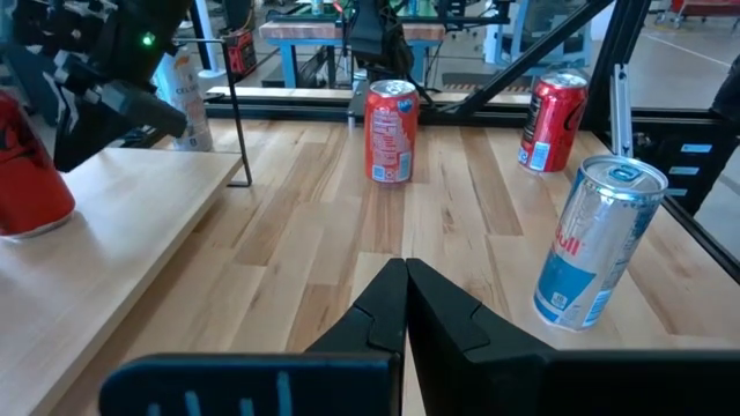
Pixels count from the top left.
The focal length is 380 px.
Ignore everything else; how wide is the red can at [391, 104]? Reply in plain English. The span of the red can at [391, 104] from edge to edge is 6.1 cm.
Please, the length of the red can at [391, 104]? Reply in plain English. In real life, the red can at [391, 104] is about 12.6 cm long.
